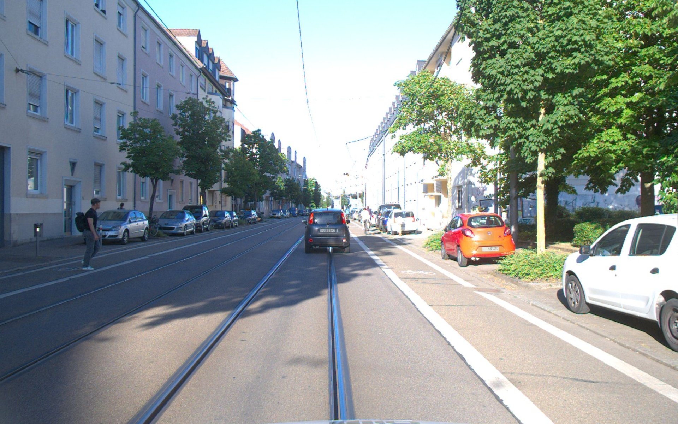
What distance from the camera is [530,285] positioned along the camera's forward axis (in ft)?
39.5

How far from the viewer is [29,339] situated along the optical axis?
6635mm

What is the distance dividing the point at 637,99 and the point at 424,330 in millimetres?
10747

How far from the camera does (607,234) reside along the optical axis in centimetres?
848

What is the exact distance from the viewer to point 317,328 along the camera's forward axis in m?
7.33

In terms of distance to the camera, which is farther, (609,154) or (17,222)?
(17,222)

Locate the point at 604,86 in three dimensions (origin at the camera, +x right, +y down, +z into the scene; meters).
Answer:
(7.06, -3.16, 15.51)

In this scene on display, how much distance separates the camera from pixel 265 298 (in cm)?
965

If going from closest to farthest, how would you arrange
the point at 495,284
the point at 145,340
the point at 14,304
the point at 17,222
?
the point at 145,340
the point at 14,304
the point at 495,284
the point at 17,222

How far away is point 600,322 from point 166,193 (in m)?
39.1

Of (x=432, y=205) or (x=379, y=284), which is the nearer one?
(x=379, y=284)

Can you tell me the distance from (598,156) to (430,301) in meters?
10.9

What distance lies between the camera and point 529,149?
532 inches

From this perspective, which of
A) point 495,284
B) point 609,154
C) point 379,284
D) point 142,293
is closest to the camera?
point 142,293

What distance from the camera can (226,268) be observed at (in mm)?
14356

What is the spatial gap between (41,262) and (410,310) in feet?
41.8

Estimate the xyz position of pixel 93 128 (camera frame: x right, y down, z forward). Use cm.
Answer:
(-1308, -398, 2970)

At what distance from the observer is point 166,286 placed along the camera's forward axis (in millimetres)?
11117

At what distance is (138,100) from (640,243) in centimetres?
3468

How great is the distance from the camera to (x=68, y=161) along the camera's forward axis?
26857mm

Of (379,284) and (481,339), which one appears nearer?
(481,339)

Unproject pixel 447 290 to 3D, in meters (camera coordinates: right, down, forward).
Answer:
(2.03, 1.53, 11.19)

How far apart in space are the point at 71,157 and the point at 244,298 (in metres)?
21.2
